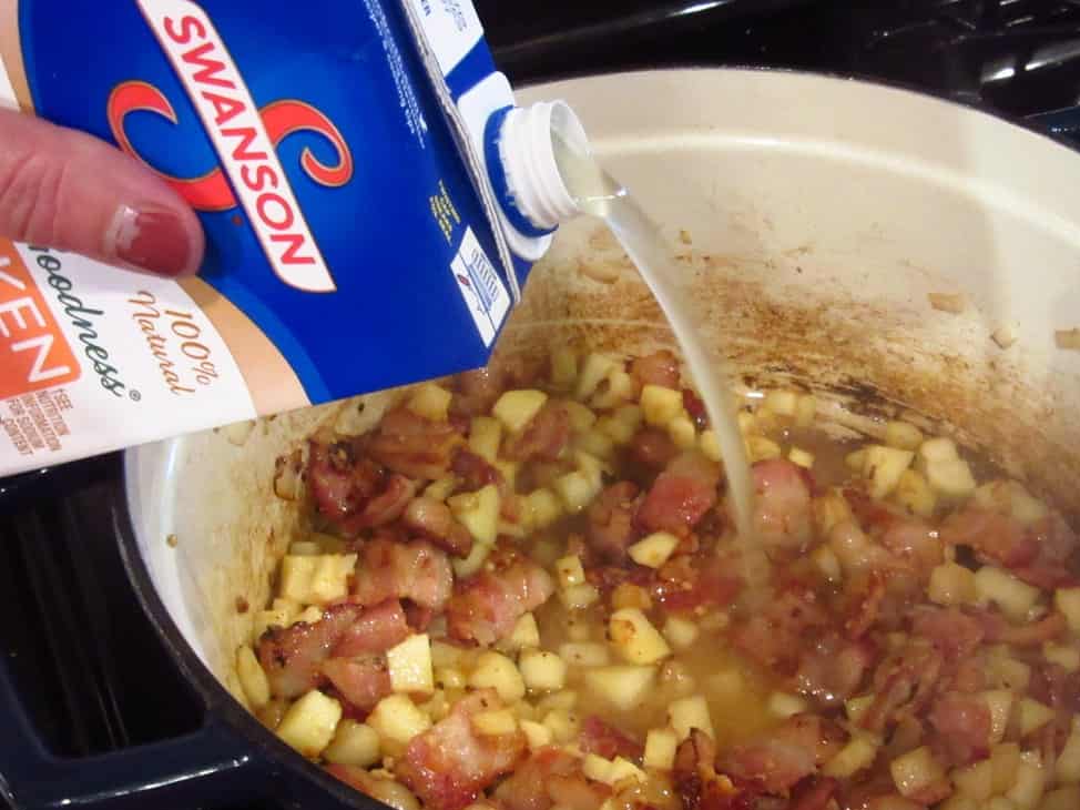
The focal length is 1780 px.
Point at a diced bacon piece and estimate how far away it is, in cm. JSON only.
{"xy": [458, 757], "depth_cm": 37.3}
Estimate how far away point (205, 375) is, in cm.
30.2
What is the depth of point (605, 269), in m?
0.45
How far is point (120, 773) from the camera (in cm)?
29.2
